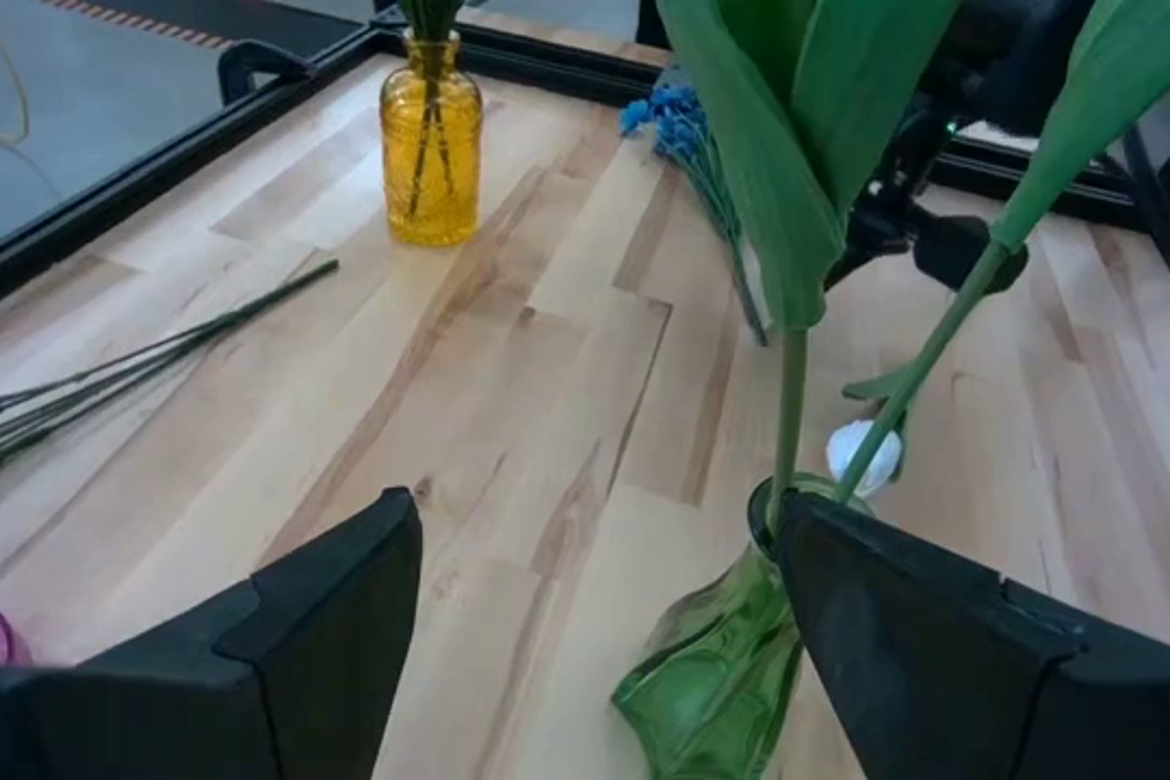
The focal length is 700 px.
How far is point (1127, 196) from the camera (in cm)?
60.0
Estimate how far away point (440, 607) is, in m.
0.293
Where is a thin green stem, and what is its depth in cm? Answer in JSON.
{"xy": [995, 256], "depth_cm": 15.4}
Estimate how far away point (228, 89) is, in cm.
60.4
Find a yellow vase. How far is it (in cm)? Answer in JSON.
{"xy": [432, 98], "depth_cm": 42.2}
